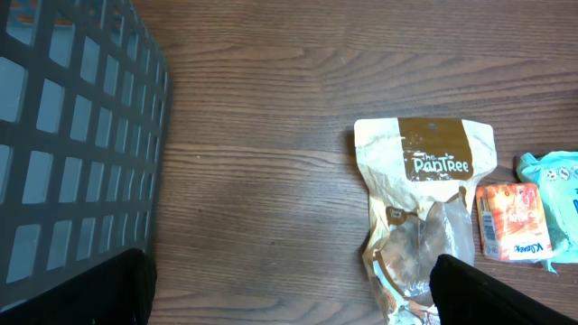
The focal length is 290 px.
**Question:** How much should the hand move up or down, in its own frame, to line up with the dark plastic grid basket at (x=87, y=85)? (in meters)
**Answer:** Up by 0.037m.

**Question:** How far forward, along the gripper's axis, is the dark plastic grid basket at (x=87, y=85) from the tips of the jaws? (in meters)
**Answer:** 0.107m.

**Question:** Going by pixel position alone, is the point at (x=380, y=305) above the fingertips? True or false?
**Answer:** False.

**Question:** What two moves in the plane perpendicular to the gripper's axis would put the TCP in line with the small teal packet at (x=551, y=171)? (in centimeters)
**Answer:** Right by 26.9cm, down by 6.7cm.

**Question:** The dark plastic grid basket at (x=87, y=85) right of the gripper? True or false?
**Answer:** False.

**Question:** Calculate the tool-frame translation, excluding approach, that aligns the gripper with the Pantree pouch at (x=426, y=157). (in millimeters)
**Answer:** Right by 131mm, down by 46mm.

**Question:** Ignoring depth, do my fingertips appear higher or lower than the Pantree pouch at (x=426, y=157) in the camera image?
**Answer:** Lower.

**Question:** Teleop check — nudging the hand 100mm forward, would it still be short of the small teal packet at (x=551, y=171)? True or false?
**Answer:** True.

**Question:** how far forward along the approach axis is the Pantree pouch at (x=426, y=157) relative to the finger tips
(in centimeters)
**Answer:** 18.4cm.

